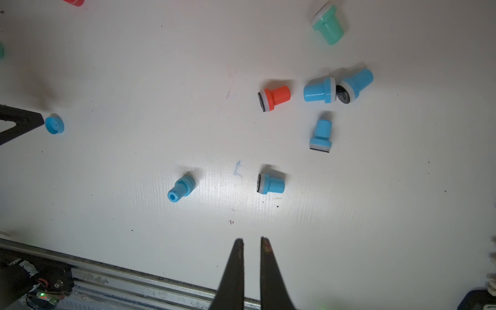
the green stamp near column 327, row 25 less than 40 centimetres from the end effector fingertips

yes

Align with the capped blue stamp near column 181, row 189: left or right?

Left, as far as I can tell.

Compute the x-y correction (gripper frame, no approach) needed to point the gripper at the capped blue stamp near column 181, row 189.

Move 102 millimetres to the left and 66 millimetres down.

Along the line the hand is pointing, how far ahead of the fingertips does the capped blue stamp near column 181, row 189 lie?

Still 135 millimetres.

